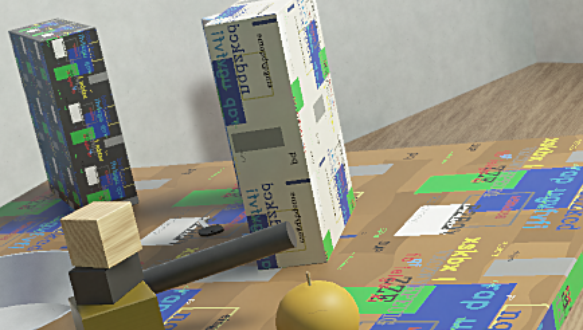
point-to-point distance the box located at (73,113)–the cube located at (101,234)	504 mm.
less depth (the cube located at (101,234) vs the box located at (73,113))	The cube.
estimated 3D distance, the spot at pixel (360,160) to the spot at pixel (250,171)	329 mm.
